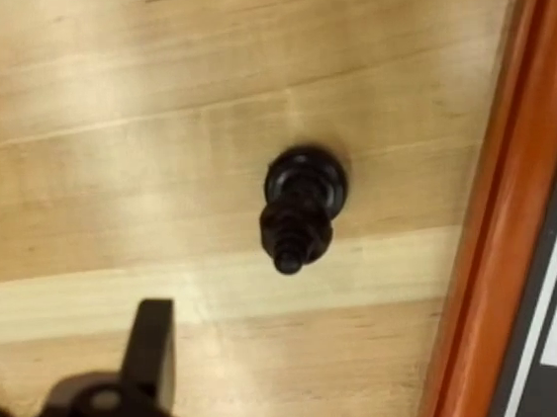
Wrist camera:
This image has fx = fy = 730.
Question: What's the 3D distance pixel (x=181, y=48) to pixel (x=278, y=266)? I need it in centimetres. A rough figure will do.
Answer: 9 centimetres

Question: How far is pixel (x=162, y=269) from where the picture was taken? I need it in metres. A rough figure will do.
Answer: 0.27 metres

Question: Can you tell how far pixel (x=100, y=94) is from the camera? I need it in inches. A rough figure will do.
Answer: 10 inches

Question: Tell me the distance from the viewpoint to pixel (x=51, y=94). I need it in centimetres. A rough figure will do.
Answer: 25 centimetres

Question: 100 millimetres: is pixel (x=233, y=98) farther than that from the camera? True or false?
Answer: True

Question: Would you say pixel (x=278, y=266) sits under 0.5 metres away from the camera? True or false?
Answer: True

